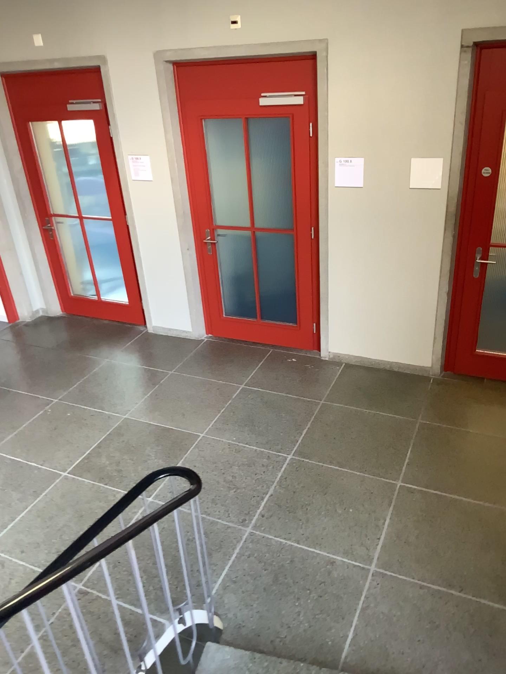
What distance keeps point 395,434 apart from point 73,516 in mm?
2190

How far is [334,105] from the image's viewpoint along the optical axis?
3895 millimetres

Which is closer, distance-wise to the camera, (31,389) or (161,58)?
(161,58)

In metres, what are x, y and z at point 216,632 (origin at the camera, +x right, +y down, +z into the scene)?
(-0.18, 1.39, 2.63)

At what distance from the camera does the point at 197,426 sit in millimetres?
4156

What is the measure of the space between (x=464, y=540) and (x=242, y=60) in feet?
11.5

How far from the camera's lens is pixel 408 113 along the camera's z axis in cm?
373

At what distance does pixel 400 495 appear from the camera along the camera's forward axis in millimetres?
3408

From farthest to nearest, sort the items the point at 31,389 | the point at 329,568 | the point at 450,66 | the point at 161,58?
1. the point at 31,389
2. the point at 161,58
3. the point at 450,66
4. the point at 329,568

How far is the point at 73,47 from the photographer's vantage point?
453cm

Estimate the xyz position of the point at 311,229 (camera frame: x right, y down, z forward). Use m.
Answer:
(0.45, -0.84, 4.45)

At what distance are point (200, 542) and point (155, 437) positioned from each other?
178 cm

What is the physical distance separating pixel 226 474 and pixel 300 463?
0.50 metres

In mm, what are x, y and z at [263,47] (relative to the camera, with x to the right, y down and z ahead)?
(67, -2015, 3916)

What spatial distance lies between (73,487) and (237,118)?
2931 mm

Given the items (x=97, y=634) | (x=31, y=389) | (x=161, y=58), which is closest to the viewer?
(x=97, y=634)

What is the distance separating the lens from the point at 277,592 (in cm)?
287

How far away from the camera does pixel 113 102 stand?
15.2 ft

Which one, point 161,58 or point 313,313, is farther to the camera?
point 313,313

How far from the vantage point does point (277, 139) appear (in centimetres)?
430

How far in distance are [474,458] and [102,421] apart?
2678mm

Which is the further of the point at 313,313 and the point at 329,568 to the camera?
the point at 313,313

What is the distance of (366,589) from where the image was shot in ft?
9.34
